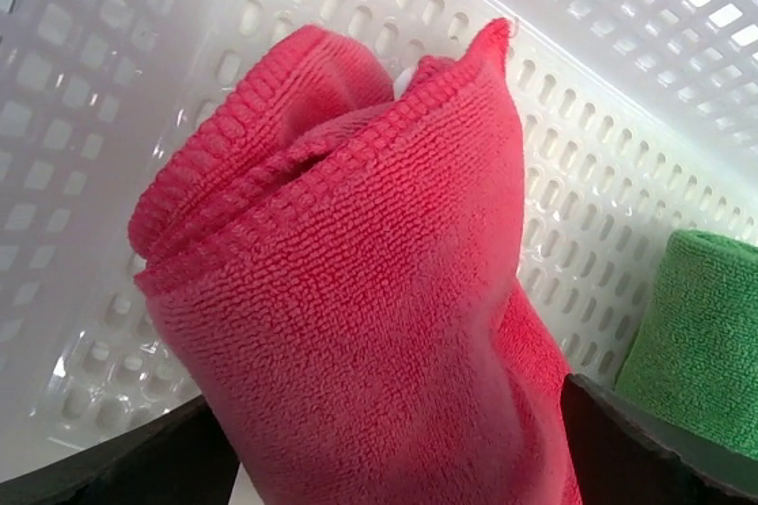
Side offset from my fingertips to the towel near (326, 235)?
left by 1.1 centimeters
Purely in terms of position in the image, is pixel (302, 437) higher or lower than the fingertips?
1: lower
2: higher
1
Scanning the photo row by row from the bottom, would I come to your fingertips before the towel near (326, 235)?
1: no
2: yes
2
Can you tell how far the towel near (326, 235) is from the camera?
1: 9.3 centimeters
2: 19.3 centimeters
1
